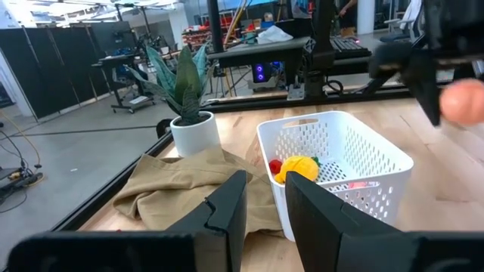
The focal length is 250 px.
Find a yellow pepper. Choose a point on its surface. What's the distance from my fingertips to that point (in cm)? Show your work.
Where the fingertips would meet: at (266, 181), depth ≈ 11.0 cm
Yellow pepper: at (300, 166), depth ≈ 34.1 cm
Ahead = object depth - fingertip depth = 34.1 - 11.0 = 23.1 cm
Right of the fingertips ≈ 6.8 cm
Down from the fingertips ≈ 2.0 cm
Total distance = sqrt(ahead^2 + right^2 + down^2) = sqrt(23.1^2 + 6.8^2 + 2.0^2) = 24.2 cm
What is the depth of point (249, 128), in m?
0.63
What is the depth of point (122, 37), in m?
3.66
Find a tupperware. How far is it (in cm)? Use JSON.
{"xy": [340, 163], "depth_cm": 41.1}
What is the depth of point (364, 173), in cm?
34.2
